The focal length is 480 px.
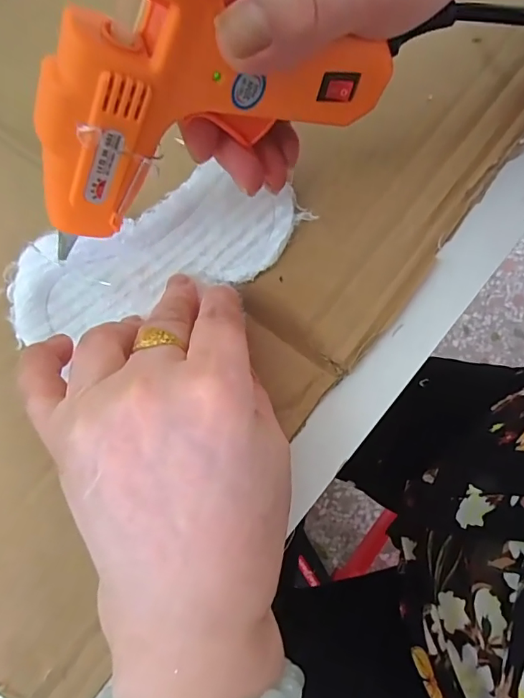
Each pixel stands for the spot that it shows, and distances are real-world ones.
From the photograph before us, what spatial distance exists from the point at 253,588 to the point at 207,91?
166 mm

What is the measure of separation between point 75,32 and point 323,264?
0.129 metres

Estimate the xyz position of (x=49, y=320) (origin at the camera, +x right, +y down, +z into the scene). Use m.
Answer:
(-0.097, -0.012, 0.229)

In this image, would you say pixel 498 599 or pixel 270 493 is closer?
pixel 270 493

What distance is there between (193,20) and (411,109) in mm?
154

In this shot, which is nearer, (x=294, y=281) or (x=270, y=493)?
(x=270, y=493)

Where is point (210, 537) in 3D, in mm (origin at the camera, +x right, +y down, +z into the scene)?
(-16, 59, 145)

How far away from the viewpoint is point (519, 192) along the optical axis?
0.254 meters

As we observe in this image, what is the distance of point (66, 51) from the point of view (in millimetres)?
154

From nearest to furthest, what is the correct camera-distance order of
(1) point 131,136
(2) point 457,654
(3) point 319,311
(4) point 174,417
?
(4) point 174,417 → (1) point 131,136 → (3) point 319,311 → (2) point 457,654

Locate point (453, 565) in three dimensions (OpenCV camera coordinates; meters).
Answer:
(0.118, 0.133, 0.279)

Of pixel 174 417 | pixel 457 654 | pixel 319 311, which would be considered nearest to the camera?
pixel 174 417

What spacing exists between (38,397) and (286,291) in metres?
0.117

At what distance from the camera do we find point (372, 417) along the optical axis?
0.726ft

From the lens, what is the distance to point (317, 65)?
180 mm

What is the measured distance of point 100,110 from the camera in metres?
0.164

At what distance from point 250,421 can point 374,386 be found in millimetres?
91

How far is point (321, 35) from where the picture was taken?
163 millimetres

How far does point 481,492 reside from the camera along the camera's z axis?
26.5cm

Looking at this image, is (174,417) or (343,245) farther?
(343,245)

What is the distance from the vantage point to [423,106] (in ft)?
0.876

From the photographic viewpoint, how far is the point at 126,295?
9.23 inches
